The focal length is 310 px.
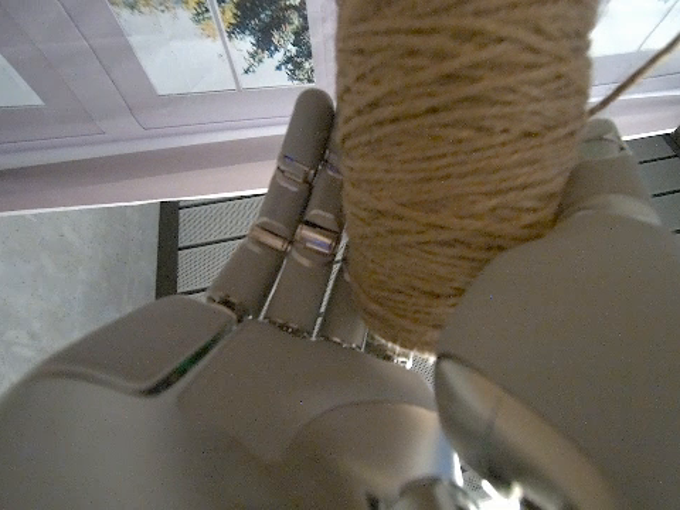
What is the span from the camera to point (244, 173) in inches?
25.65

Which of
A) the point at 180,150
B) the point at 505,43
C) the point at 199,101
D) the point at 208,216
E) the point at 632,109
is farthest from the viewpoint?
the point at 208,216

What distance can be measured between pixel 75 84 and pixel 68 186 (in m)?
0.217

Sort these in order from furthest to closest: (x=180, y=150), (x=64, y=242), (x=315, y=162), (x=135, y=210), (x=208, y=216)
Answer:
(x=208, y=216)
(x=135, y=210)
(x=64, y=242)
(x=180, y=150)
(x=315, y=162)

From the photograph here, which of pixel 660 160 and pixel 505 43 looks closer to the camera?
pixel 505 43

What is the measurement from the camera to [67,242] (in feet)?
3.103

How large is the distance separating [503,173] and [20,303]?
1.036m

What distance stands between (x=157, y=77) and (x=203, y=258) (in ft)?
3.220

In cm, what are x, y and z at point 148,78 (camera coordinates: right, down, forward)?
(-26.8, -23.1, 49.3)

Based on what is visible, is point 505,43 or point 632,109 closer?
point 505,43

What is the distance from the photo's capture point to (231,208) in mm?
1496

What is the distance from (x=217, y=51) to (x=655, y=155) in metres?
2.195

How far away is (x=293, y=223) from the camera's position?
0.111 metres

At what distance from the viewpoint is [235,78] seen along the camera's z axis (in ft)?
1.653

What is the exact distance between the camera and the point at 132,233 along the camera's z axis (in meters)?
1.257

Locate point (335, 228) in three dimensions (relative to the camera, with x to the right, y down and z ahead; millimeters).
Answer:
(-1, -8, 109)

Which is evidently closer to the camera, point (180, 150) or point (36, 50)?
point (36, 50)

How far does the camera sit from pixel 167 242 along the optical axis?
1423 mm

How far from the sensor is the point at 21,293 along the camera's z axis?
793 millimetres

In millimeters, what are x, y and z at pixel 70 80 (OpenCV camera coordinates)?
(-363, -220, 486)

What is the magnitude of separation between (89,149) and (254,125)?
0.265 m

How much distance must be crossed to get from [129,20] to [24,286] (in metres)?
0.670

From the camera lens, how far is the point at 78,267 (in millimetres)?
971
